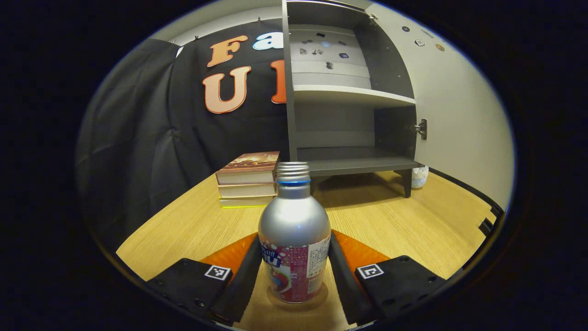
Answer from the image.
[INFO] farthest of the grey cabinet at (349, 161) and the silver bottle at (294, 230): The grey cabinet.
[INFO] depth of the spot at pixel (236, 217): 354 mm.
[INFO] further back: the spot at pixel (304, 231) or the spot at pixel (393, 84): The spot at pixel (393, 84).
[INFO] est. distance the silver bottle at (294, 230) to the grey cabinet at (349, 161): 309 mm.
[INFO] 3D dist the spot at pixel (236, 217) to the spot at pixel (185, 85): 999 mm.
